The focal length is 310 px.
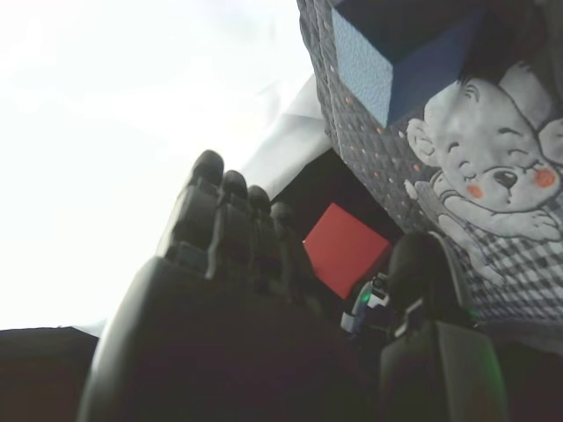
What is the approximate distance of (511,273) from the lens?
151 millimetres

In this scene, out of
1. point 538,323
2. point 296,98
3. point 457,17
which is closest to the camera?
point 457,17

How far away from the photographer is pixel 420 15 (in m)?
0.099

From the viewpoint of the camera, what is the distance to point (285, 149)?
1.039 feet

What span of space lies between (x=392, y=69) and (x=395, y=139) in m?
0.097

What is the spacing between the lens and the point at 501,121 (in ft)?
0.367

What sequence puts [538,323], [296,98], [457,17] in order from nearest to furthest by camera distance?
[457,17]
[538,323]
[296,98]

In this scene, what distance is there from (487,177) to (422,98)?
0.158 ft

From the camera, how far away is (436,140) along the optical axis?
153 millimetres

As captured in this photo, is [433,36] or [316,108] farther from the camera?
[316,108]

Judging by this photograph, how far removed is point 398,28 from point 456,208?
0.343ft

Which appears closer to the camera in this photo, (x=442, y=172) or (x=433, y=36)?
(x=433, y=36)

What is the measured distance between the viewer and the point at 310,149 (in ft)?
1.026

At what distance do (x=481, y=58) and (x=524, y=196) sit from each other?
0.187ft

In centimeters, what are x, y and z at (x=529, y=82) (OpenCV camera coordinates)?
(7.9, -5.2, 9.6)

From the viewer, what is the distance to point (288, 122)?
304 mm

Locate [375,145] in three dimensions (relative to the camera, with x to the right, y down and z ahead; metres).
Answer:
(0.062, -0.067, 0.218)

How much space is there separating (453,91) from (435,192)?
0.218 feet

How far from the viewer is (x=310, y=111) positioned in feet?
0.968

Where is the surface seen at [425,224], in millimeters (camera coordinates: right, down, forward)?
(95, -10, 212)

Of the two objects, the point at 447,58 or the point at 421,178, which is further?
the point at 421,178

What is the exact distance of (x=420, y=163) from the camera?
17.8 cm

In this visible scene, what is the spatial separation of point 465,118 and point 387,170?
9.5 cm
